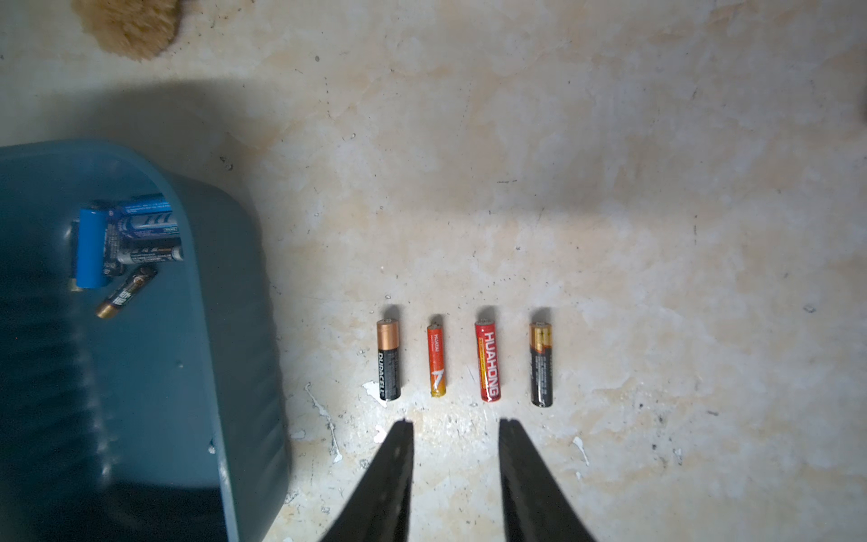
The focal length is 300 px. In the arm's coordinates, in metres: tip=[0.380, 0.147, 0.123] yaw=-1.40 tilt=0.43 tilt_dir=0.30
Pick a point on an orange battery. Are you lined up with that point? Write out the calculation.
Orange battery: pixel (435, 330)
Going straight down, the gripper lands at: (458, 341)
Offset right in the picture ≈ -0.015 m
Offset up in the picture ≈ 0.009 m
Picture right, in the arm's axes = (cos(yaw), sin(yaw)) = (cos(-1.40), sin(-1.40)) = (0.170, -0.985)
Picture up, in the arm's axes = (-sin(yaw), cos(yaw)) = (0.985, 0.170)
Move = offset right · picture right + offset up · picture up = -0.015 · (0.170, -0.985) + 0.009 · (0.985, 0.170) = (0.006, 0.016) m
Goal = tip + move = (0.380, 0.147) + (0.006, 0.016) = (0.386, 0.163) m
Distance to move = √(0.006² + 0.016²) = 0.017 m
Lined up (within 0.02 m)? 0.017 < 0.02, so yes
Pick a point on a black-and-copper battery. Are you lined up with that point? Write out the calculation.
Black-and-copper battery: pixel (386, 326)
Going straight down, the gripper lands at: (458, 341)
Offset right in the picture ≈ -0.046 m
Offset up in the picture ≈ 0.012 m
Picture right, in the arm's axes = (cos(yaw), sin(yaw)) = (cos(-1.40), sin(-1.40)) = (0.170, -0.985)
Picture up, in the arm's axes = (-sin(yaw), cos(yaw)) = (0.985, 0.170)
Move = offset right · picture right + offset up · picture up = -0.046 · (0.170, -0.985) + 0.012 · (0.985, 0.170) = (0.004, 0.047) m
Goal = tip + move = (0.380, 0.147) + (0.004, 0.047) = (0.384, 0.194) m
Distance to move = √(0.004² + 0.047²) = 0.047 m
Lined up (within 0.02 m)? 0.047 ≥ 0.02, so no
